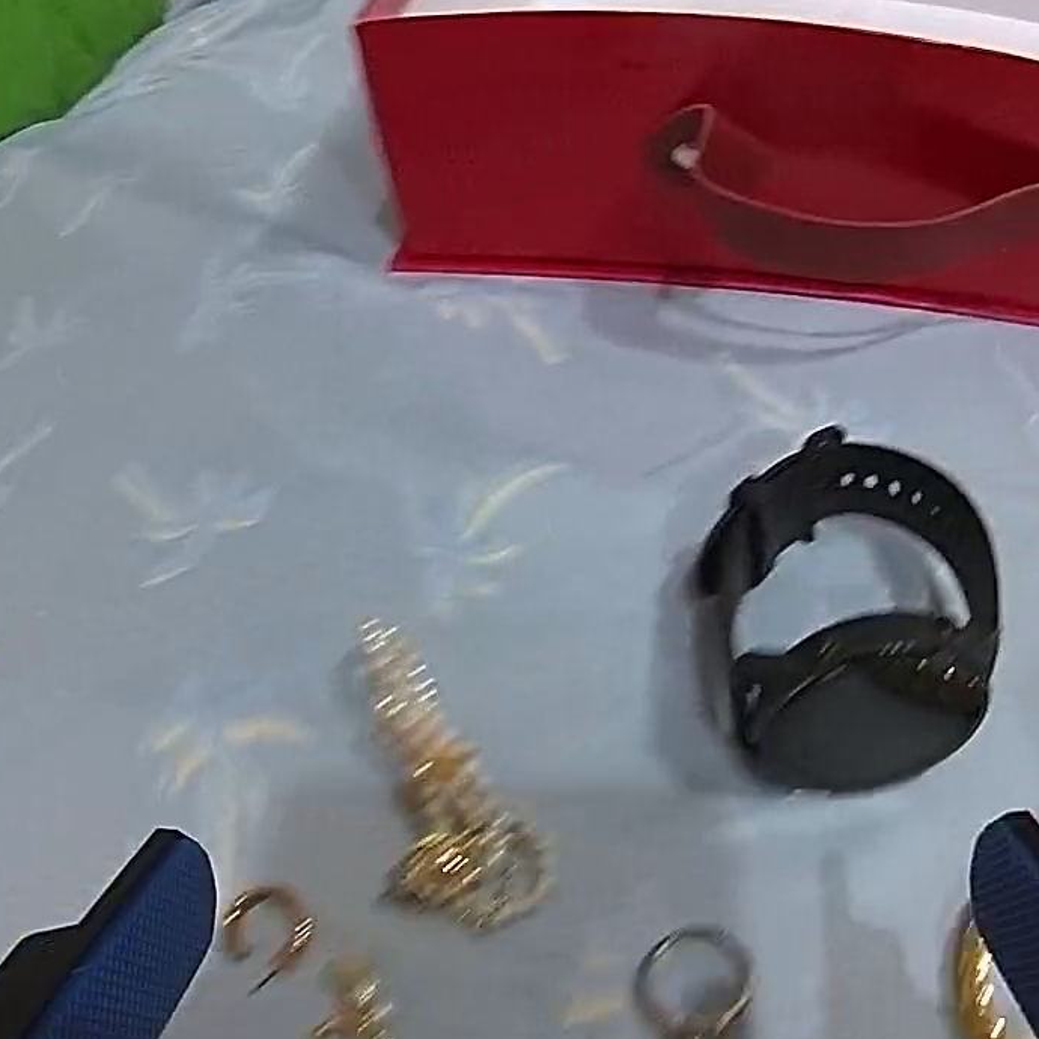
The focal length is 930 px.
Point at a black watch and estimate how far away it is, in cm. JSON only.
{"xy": [881, 696], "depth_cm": 15.7}
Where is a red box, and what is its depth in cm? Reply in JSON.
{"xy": [672, 57], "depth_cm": 22.2}
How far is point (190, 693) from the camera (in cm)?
19.7
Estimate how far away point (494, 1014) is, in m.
0.155
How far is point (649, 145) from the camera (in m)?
0.247
